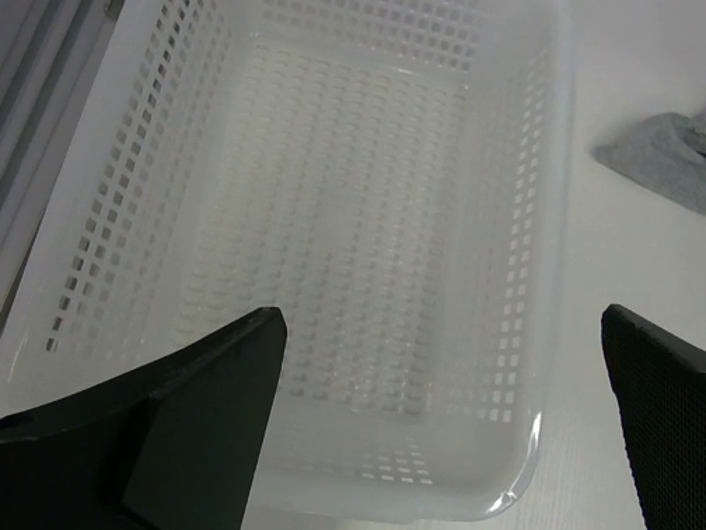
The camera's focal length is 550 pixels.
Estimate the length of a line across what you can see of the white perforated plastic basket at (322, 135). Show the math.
Physical size ≈ 27.0 cm
Edges: (74, 137), (558, 281)
Apparent size = √((558 − 74)² + (281 − 137)²) = 505 px
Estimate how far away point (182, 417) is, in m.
0.094
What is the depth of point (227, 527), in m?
0.112
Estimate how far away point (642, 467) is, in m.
0.119
